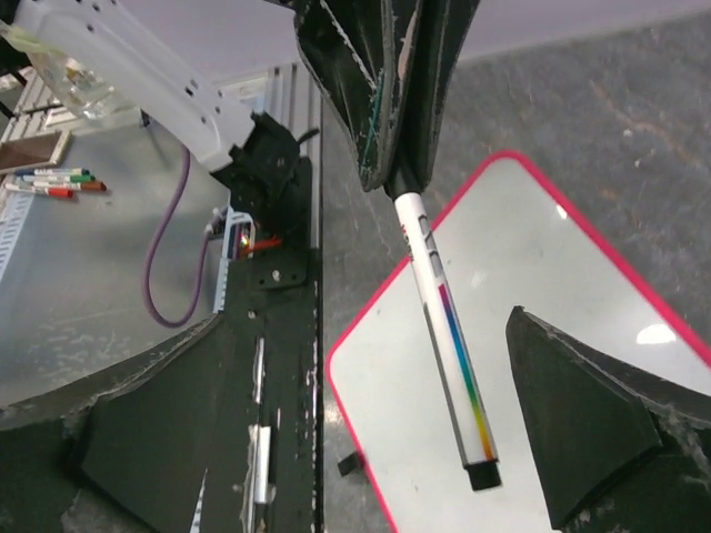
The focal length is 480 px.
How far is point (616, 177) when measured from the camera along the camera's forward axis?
20.93 inches

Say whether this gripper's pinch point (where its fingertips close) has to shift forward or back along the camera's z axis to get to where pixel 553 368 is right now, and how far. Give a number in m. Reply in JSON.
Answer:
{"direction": "back", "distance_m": 0.042}

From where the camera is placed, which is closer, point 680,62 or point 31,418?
point 31,418

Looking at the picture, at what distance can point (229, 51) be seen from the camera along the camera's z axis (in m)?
0.757

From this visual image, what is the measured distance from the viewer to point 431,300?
0.507ft

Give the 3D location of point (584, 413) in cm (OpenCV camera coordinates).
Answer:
(4.5, 2.9, 9.1)

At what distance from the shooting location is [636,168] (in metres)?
0.532

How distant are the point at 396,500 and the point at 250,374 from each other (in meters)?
0.208

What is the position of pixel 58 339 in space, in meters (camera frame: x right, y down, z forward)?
(-0.369, 0.091, 0.609)

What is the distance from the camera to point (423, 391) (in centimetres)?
37.6

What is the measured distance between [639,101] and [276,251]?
48.3cm

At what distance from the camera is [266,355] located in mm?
527

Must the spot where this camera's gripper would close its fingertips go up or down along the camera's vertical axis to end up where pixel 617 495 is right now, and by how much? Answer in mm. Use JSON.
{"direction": "down", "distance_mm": 22}

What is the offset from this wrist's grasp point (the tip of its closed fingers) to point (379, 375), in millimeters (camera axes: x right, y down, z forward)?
(16, 78, 267)

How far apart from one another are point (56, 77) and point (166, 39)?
0.633ft

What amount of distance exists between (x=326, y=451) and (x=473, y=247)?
25.3cm

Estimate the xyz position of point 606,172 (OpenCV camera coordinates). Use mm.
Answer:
(288, -108, 538)

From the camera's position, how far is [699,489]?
0.058m

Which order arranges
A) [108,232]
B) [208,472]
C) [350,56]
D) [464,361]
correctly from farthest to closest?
[108,232], [208,472], [350,56], [464,361]

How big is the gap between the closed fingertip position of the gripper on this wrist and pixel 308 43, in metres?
0.123

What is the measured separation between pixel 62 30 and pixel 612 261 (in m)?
0.433

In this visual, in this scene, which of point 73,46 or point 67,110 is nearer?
point 73,46

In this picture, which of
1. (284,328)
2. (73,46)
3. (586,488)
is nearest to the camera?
(586,488)

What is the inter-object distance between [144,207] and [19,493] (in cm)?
69.0

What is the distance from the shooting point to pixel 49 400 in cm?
8.2

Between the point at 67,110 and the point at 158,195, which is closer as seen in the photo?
the point at 158,195

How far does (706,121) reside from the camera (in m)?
0.539
